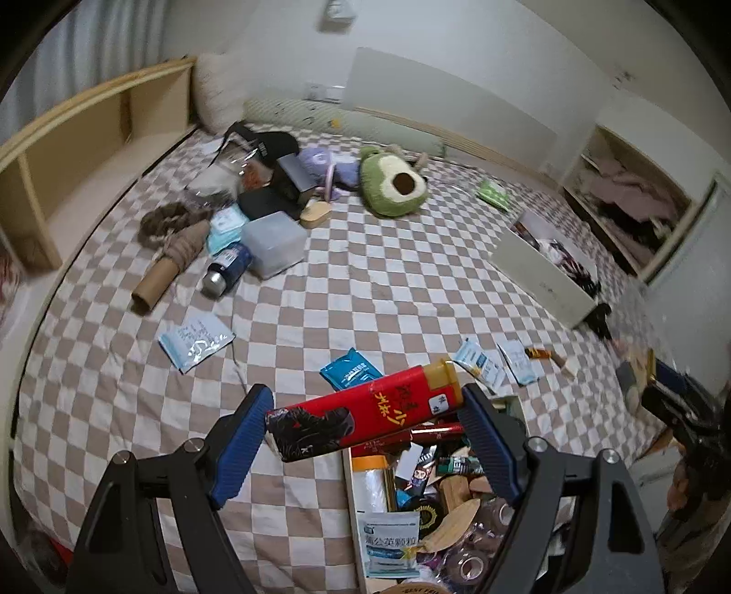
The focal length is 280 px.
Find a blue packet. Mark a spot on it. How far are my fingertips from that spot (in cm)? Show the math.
Where the fingertips would meet: pixel (362, 386), depth ≈ 13.1 cm
Blue packet: pixel (350, 373), depth ≈ 38.1 cm
Ahead = object depth - fingertip depth = 38.1 - 13.1 = 25.0 cm
Right of the fingertips ≈ -1.7 cm
Down from the fingertips ≈ 4.8 cm
Distance = sqrt(ahead^2 + right^2 + down^2) = sqrt(25.0^2 + (-1.7)^2 + 4.8^2) = 25.5 cm
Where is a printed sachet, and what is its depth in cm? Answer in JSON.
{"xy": [194, 341], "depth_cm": 33.8}
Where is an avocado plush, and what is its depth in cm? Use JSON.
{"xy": [393, 183], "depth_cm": 63.0}
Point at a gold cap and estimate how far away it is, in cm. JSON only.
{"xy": [439, 377], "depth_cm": 9.7}
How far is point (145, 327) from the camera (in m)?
0.324
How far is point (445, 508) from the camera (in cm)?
26.9
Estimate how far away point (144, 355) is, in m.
0.299
